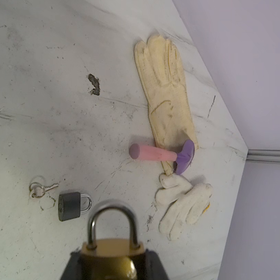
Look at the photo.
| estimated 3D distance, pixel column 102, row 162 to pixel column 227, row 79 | 43.6 cm |
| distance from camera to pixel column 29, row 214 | 27.0 cm |
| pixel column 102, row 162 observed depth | 35.5 cm |
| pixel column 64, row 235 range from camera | 30.8 cm |
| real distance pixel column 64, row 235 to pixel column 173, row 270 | 28.8 cm |
